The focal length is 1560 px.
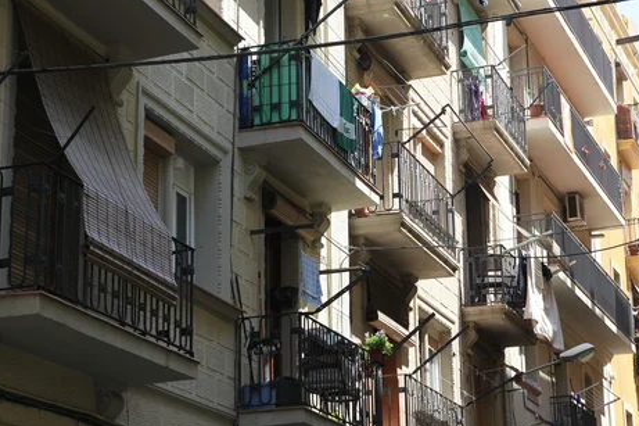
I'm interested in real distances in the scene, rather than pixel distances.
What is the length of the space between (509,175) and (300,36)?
10107 millimetres

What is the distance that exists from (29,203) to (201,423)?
356 cm

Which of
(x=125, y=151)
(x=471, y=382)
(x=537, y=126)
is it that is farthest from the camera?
(x=537, y=126)

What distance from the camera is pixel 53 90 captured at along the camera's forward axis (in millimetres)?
12839

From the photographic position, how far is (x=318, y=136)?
1676 centimetres

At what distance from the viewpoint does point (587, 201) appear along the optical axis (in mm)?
33027

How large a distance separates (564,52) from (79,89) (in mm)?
20004

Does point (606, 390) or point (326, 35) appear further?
point (606, 390)

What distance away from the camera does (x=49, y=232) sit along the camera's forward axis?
11.9m

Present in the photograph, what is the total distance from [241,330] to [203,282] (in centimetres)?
66

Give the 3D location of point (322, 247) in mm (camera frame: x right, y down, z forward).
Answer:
(33, 413, 18599)

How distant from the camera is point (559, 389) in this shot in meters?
29.8

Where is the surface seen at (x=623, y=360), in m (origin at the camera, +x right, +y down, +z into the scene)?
(7.01, 3.39, 36.01)

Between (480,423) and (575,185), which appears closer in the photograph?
(480,423)

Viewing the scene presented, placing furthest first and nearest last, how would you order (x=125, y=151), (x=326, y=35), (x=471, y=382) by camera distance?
(x=471, y=382) > (x=326, y=35) > (x=125, y=151)

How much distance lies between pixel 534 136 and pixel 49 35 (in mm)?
17391

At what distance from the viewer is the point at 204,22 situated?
15.9m

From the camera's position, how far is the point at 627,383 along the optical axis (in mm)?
35893

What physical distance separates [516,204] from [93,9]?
692 inches

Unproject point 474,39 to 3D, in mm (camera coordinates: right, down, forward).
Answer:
(2612, -2915, 26210)

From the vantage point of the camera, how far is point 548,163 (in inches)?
1206

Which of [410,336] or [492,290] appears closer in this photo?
[410,336]

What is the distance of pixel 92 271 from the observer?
40.3ft
